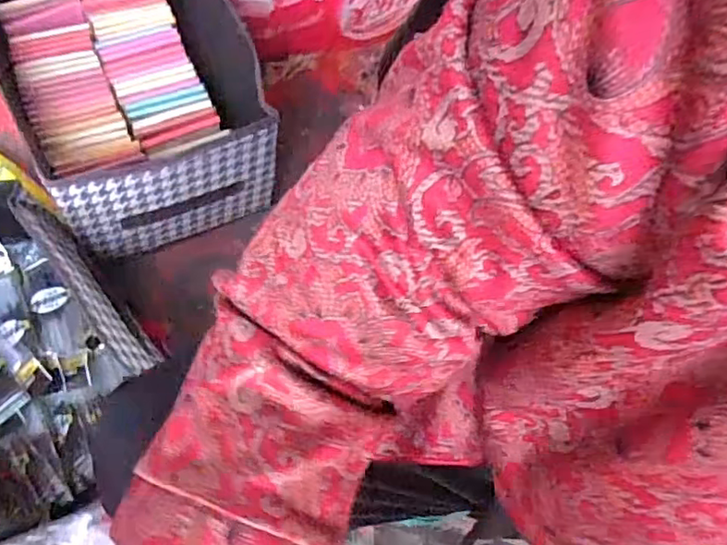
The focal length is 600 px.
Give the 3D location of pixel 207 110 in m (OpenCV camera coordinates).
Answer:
(-0.219, -0.220, 0.833)

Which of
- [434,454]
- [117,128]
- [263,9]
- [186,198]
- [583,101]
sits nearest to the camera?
[583,101]

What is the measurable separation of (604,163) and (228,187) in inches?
25.23

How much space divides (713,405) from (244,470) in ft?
0.434

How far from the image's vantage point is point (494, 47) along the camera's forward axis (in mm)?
162

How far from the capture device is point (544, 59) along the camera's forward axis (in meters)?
0.151

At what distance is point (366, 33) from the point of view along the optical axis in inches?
39.76

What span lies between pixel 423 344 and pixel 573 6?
0.102 meters

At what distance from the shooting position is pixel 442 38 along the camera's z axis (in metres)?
0.174

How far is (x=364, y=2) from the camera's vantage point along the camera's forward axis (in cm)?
96.1

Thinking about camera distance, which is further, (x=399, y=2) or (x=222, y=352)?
(x=399, y=2)

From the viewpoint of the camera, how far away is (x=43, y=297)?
66.7 centimetres

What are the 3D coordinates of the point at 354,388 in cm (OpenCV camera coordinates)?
(-0.4, 4.4, 22.3)

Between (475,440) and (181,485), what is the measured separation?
0.592 ft

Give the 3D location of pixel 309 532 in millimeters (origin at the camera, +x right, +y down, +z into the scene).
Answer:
(-18, 89, 195)

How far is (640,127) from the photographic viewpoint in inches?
5.71

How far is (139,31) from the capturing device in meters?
0.873

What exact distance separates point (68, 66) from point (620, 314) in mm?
873

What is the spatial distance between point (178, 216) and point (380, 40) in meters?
0.479

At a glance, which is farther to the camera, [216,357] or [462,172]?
[216,357]

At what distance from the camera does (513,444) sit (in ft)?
0.817

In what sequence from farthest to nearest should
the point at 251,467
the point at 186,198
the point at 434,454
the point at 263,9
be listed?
the point at 263,9 > the point at 186,198 > the point at 434,454 > the point at 251,467
